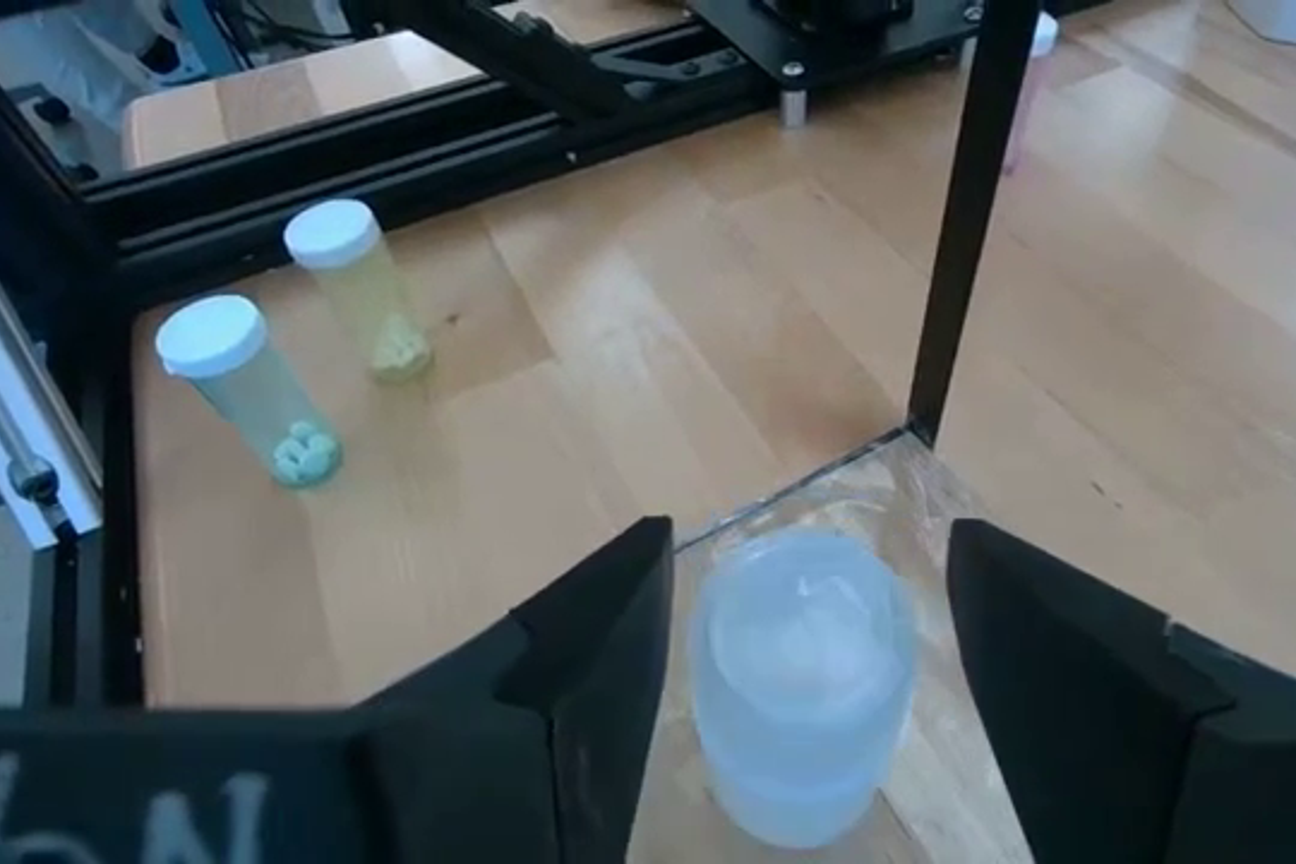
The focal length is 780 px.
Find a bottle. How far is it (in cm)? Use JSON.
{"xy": [214, 346], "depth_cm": 21.3}
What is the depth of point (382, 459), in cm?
26.2
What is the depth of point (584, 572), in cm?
8.8
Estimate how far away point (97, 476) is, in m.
0.26
